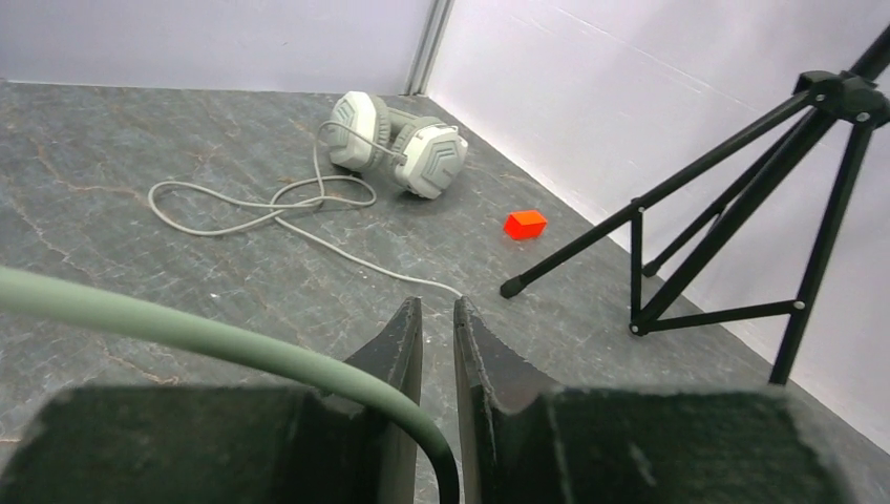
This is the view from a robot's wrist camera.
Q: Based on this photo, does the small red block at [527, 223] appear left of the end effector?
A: no
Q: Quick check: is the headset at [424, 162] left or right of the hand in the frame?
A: left
